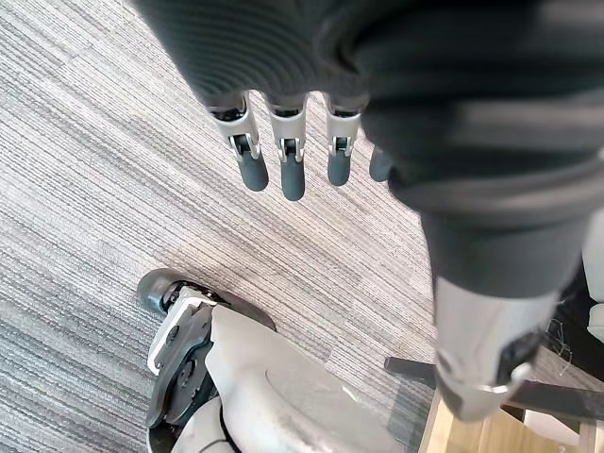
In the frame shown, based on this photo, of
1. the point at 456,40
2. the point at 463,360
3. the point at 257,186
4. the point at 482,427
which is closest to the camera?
the point at 456,40

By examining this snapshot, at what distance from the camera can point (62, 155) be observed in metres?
0.388

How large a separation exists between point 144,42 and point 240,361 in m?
0.555

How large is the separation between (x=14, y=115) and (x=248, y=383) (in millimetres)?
517

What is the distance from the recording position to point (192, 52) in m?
0.062

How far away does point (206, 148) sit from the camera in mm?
457

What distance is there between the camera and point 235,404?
8.6 centimetres

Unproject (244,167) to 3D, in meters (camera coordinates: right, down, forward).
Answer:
(-0.036, -0.038, 0.157)

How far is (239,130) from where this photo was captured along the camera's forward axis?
0.424 ft

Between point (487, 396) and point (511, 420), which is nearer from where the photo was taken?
point (487, 396)

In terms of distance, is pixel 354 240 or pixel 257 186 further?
pixel 354 240

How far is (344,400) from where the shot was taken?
0.096m

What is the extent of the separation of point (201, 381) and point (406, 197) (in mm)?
140

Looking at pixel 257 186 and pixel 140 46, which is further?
pixel 140 46

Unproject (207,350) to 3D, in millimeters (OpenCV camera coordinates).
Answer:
(-56, 63, 153)

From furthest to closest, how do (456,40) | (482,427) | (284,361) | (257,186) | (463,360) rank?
(482,427) > (257,186) > (284,361) > (463,360) > (456,40)

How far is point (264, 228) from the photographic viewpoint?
463 millimetres

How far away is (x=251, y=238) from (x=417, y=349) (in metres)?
0.360

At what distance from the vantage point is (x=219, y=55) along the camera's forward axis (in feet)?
0.207

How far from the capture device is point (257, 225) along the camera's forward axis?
0.460m

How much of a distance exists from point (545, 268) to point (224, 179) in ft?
1.507

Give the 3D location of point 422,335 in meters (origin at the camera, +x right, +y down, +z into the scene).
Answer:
(0.208, 0.186, 0.525)

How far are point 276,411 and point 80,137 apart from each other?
0.487m
